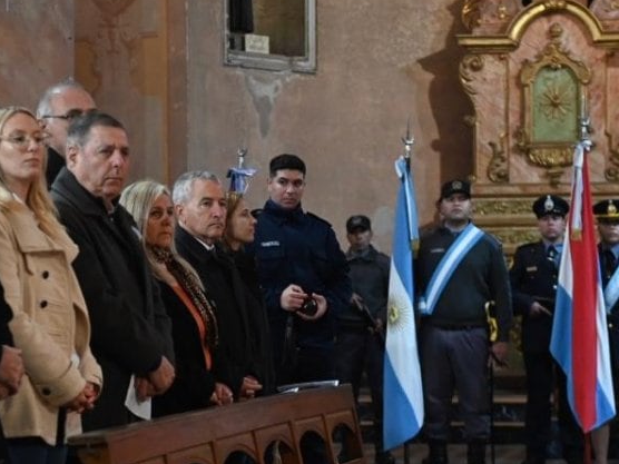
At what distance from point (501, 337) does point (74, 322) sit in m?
6.59

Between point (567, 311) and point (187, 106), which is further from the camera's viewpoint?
point (187, 106)

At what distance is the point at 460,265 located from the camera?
1164cm

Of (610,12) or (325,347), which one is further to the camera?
(610,12)

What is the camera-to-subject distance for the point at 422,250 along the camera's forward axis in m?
11.9

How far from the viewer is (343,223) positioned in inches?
668

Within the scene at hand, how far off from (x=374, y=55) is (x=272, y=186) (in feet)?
24.4

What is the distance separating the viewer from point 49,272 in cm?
529

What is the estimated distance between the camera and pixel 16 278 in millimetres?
5158

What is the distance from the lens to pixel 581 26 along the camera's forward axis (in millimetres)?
16431

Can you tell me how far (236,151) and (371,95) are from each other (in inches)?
68.4

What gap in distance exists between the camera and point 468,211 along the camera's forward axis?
11.9m

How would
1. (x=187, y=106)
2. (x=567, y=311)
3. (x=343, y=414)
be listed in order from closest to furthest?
(x=343, y=414)
(x=567, y=311)
(x=187, y=106)

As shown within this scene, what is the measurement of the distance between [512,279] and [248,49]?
4.46 meters

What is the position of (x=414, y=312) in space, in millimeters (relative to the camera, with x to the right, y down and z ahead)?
(637, 486, 11528)

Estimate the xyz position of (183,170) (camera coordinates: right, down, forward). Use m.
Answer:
(-0.96, -0.46, 14.31)

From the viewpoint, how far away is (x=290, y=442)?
6.34 meters

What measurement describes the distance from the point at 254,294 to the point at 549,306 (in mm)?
4802

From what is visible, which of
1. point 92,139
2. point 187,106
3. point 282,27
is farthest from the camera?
point 282,27

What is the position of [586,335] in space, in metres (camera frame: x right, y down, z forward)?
(1.66, 0.62, 11.44)

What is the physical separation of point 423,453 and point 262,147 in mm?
3847

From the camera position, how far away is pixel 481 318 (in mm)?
11665

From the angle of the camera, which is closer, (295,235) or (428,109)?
(295,235)
